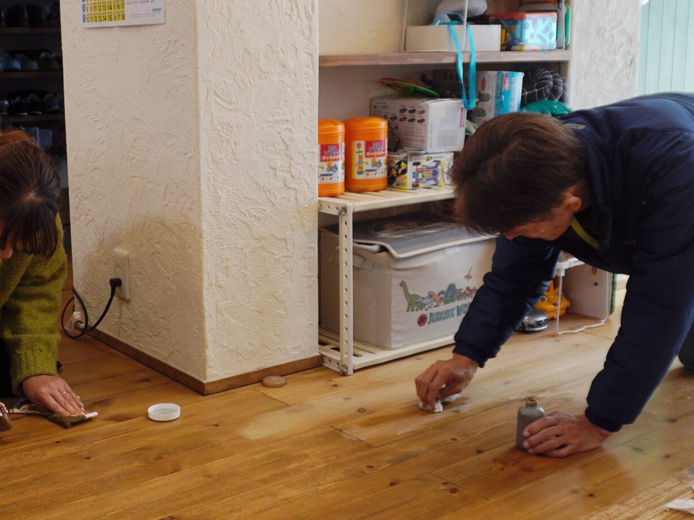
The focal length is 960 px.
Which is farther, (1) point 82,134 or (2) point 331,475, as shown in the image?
(1) point 82,134

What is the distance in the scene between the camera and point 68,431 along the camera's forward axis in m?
2.08

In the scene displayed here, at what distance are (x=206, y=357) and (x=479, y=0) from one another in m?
1.37

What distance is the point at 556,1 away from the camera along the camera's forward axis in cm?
305

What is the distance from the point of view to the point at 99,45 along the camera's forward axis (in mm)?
2521

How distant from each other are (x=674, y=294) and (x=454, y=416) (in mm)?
621

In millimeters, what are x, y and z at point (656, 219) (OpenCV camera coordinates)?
(562, -75, 1808)

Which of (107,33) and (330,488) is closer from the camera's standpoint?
(330,488)

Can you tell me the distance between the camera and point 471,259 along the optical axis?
107 inches

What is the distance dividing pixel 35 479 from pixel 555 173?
1.14 m

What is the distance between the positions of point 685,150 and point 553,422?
596 mm

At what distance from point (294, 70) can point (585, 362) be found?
110 cm

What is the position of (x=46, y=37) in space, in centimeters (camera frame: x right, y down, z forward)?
(-131, -98, 407)

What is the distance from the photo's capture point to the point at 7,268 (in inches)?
83.0

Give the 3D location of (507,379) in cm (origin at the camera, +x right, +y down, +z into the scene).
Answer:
(40, 30, 248)

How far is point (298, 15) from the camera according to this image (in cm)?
236

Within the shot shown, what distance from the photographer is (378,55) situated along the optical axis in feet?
8.53

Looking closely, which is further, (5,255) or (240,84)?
(240,84)

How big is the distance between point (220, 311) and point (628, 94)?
68.8 inches

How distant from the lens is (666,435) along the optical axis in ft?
6.98

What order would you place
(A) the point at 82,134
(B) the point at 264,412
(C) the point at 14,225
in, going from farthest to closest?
(A) the point at 82,134 > (B) the point at 264,412 > (C) the point at 14,225

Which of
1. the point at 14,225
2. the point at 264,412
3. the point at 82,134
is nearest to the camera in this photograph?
the point at 14,225

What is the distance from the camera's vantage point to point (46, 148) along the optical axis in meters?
4.00
